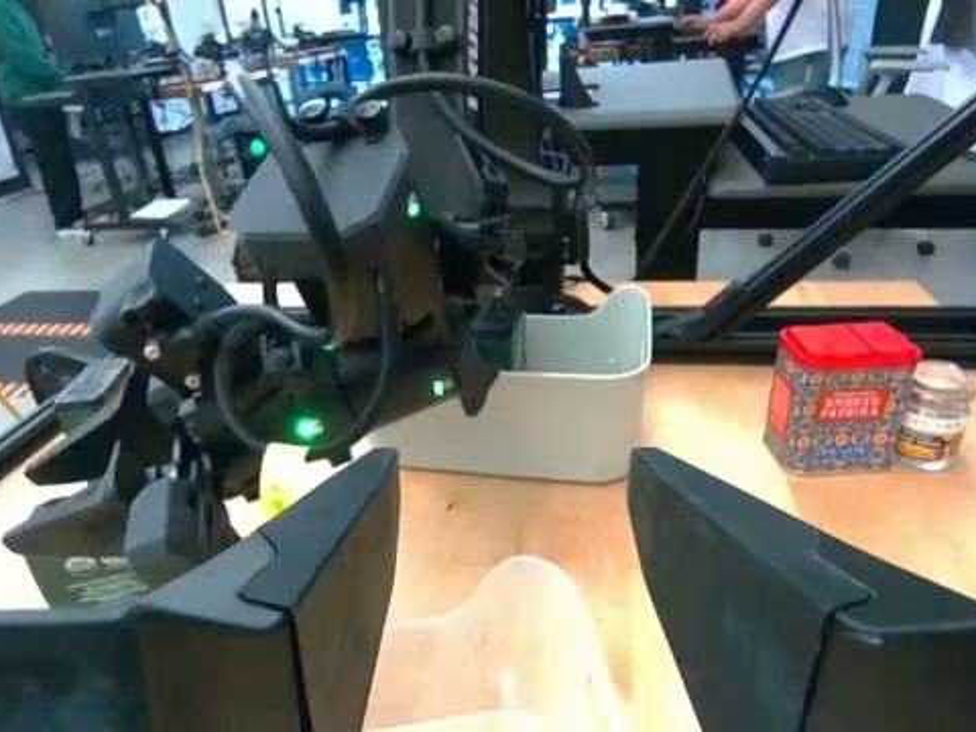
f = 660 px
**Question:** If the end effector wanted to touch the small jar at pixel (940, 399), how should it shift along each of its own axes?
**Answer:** Right by 27.1 centimetres, down by 8.8 centimetres, forward by 25.3 centimetres

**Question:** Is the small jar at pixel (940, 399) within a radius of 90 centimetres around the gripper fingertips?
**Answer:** Yes

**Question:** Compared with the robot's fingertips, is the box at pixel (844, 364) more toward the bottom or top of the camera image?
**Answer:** Top

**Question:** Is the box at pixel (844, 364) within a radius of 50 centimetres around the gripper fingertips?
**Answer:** Yes

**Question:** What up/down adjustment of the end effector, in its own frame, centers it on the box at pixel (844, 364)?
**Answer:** Down by 6.6 centimetres

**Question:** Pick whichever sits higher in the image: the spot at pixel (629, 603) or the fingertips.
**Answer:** The fingertips

